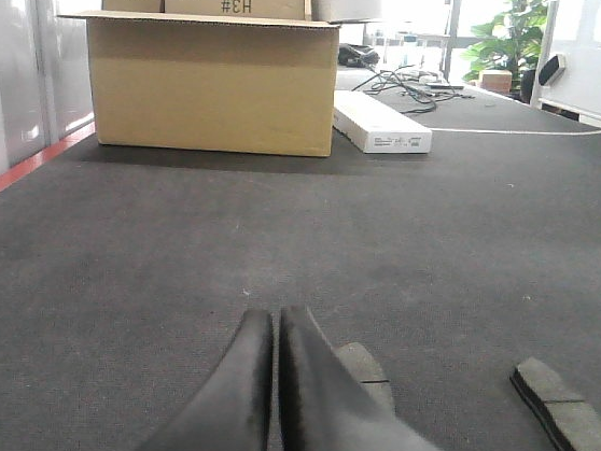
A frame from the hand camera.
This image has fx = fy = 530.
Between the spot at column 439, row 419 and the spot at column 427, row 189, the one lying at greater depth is the spot at column 427, row 189.
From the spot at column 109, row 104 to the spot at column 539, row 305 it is 82 centimeters.
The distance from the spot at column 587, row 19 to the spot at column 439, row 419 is 165 centimeters.
